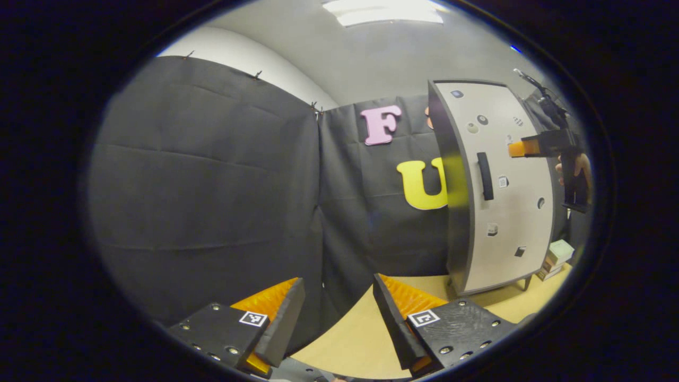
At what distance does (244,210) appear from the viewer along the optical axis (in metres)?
0.705

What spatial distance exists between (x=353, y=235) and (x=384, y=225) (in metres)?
0.218

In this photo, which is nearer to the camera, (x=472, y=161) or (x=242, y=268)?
(x=472, y=161)

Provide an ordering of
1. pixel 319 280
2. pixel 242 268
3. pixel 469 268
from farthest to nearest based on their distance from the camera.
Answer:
1. pixel 319 280
2. pixel 242 268
3. pixel 469 268

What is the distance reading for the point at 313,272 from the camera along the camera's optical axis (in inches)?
38.08

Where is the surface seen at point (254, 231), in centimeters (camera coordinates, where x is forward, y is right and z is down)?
(72.8, -39.3, 20.5)

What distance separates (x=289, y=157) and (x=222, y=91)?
660 mm

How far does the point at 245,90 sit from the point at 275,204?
82.9 centimetres

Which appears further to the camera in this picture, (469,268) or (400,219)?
(400,219)

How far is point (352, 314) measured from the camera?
0.557 meters

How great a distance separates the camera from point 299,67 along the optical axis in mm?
2018

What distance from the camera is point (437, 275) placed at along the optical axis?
32.43 inches

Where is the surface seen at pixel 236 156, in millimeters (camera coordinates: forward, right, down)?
(708, -489, -205)

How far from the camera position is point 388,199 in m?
1.018

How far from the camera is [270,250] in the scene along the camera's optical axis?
2.529ft

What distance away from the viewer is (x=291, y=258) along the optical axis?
0.863 m

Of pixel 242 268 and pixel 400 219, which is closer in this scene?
pixel 242 268

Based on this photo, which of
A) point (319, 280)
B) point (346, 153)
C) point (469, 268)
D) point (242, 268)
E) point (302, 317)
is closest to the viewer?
point (469, 268)

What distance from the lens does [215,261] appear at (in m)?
0.523

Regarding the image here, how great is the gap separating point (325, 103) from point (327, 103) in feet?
0.155

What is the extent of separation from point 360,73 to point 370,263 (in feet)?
10.103

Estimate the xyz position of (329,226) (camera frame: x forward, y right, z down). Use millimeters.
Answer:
(1127, -51, 253)

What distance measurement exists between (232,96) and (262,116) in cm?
25.9
